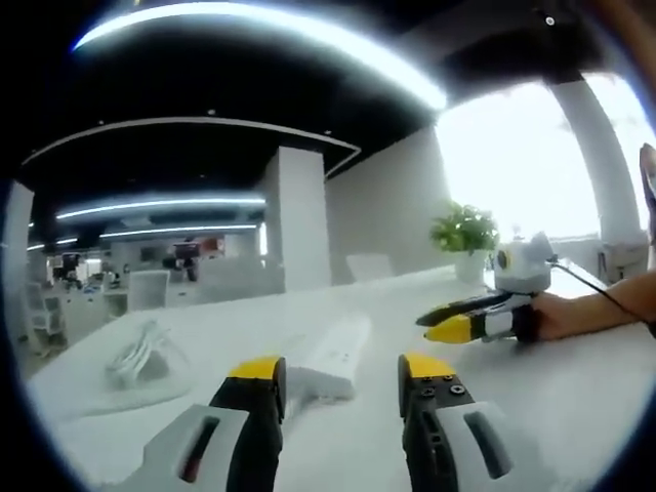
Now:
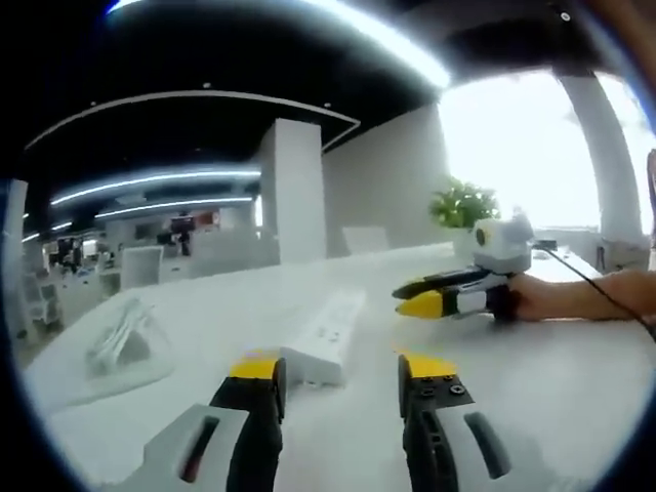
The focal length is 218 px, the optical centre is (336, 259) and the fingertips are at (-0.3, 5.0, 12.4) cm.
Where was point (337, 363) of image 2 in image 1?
[348, 378]
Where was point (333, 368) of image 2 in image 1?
[344, 383]
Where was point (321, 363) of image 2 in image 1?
[333, 379]
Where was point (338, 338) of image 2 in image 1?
[348, 358]
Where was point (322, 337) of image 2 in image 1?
[333, 358]
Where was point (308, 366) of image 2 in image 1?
[321, 382]
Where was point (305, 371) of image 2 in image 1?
[319, 387]
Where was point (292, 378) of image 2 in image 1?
[306, 394]
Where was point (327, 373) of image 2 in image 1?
[339, 388]
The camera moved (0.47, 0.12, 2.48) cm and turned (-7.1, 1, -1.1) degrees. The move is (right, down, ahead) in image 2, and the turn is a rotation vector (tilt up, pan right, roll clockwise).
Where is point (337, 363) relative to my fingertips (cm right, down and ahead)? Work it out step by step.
Same point in image 1: (348, 378)
Lens distortion: too large to triangulate
Depth ≈ 16.1 cm
Right of the camera ≈ 0.1 cm
Down from the camera ≈ 8.4 cm
From the fingertips = (right, down, depth) − fingertips = (0.1, 8.4, 16.1) − (-0.3, 5.0, 12.4) = (0.4, 3.4, 3.7) cm
Between the fingers? no
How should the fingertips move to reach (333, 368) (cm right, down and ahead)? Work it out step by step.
Same point in image 1: (344, 383)
Lens distortion: too large to triangulate
Depth ≈ 16.1 cm
Right of the camera ≈ -0.2 cm
Down from the camera ≈ 8.9 cm
From the fingertips = (right, down, depth) − fingertips = (-0.2, 8.9, 16.1) − (-0.3, 5.0, 12.4) = (0.1, 3.9, 3.7) cm
Between the fingers? no
